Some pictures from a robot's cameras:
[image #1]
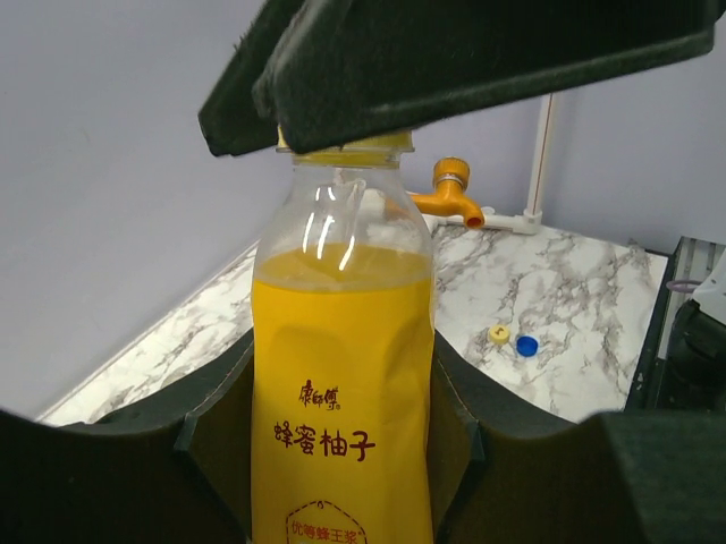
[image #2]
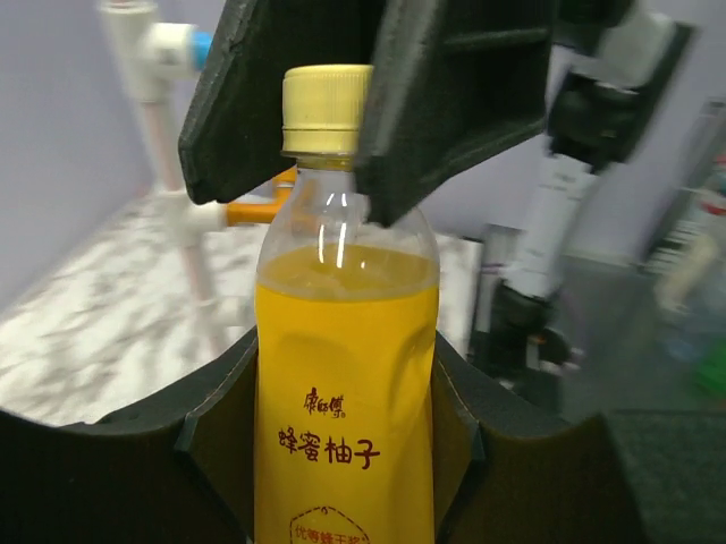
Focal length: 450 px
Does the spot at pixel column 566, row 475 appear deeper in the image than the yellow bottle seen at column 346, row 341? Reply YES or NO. NO.
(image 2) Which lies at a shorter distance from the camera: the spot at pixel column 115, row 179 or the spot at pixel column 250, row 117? spot at pixel column 250, row 117
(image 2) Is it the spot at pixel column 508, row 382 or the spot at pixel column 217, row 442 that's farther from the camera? spot at pixel column 508, row 382
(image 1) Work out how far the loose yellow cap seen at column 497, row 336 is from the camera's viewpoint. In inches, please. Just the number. 26.6
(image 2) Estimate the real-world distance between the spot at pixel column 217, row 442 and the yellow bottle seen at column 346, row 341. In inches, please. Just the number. 1.2
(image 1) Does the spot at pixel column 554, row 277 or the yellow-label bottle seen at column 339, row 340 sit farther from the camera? spot at pixel column 554, row 277
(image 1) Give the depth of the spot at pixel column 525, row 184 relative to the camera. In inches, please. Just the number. 34.5
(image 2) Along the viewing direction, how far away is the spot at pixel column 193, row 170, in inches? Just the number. 3.1
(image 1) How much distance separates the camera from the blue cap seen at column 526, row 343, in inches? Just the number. 25.9
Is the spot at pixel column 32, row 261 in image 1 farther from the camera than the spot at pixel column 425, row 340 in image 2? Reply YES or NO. YES.
